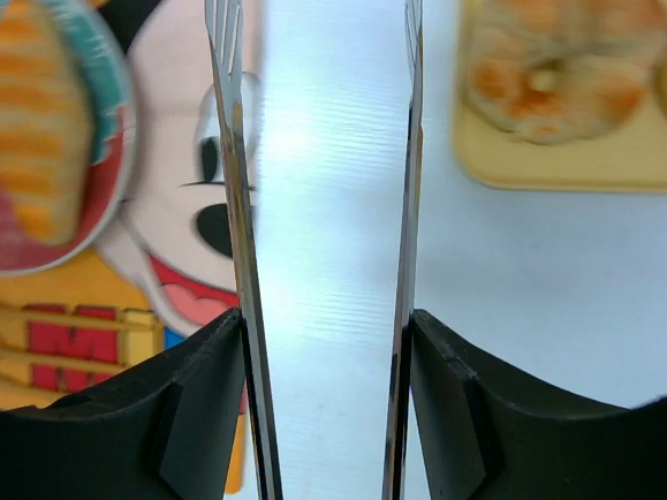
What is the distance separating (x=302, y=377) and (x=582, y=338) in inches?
7.79

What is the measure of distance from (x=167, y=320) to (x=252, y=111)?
0.17 meters

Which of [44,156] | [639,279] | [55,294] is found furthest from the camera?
[55,294]

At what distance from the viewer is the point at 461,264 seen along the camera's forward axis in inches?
12.22

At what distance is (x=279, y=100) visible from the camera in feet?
1.00

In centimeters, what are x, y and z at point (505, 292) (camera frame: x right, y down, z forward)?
(11.7, 2.9, 31.0)

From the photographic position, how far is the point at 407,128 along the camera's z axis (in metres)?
0.30

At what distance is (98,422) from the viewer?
0.182ft

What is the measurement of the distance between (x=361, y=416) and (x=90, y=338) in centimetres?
21.7

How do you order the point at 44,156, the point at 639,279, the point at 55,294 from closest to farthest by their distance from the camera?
the point at 44,156, the point at 639,279, the point at 55,294

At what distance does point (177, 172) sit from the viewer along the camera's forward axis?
0.32m

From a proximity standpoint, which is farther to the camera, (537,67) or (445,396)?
(537,67)

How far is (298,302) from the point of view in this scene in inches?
12.86

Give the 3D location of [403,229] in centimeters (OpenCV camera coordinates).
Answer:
(4.8, -1.4, 31.1)

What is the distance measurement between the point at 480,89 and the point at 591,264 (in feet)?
0.45

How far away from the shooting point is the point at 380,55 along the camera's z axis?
293mm

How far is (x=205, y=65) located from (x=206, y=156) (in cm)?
6.0

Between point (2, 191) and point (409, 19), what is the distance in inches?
12.22

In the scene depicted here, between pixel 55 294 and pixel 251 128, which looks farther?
pixel 55 294

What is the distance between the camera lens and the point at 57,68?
0.28 meters

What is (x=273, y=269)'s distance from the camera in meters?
0.32

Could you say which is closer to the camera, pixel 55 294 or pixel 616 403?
pixel 616 403

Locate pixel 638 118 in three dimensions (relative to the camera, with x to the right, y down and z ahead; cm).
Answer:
(18.8, -8.1, 28.0)
